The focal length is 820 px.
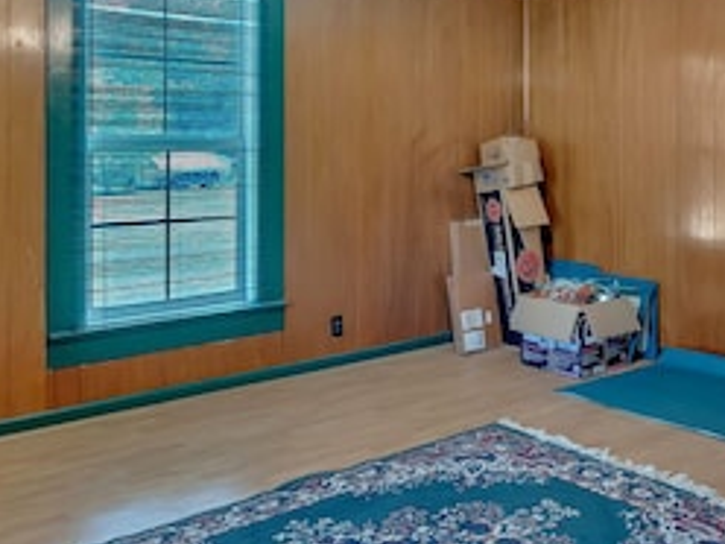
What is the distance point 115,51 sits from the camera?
4698 millimetres

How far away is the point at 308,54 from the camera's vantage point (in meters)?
5.27

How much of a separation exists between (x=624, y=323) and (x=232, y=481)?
107 inches

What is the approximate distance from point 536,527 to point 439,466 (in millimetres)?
713

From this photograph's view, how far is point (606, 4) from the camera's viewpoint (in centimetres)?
555

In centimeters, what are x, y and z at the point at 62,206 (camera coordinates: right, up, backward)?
(-150, 38, -467)

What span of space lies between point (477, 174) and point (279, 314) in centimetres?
172

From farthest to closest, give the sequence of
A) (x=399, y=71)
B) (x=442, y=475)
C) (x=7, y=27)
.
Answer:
(x=399, y=71)
(x=7, y=27)
(x=442, y=475)

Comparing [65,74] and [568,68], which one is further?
[568,68]

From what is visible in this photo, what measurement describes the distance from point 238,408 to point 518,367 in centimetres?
176

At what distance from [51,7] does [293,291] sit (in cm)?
210

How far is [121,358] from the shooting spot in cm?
492

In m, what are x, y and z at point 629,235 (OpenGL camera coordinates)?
(1.92, 0.25, -5.64)

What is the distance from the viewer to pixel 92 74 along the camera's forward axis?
4646mm

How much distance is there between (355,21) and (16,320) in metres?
2.60

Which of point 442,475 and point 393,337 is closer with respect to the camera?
point 442,475

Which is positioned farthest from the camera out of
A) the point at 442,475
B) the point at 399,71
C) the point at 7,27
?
the point at 399,71

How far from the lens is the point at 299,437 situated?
4.31 meters

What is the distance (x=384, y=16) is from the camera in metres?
5.51

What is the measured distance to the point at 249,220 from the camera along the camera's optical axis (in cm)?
526

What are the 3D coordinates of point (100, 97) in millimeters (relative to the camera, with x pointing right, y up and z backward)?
(-1356, 960, -4691)

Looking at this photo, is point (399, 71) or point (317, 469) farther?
point (399, 71)

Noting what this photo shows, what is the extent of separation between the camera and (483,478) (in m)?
3.64
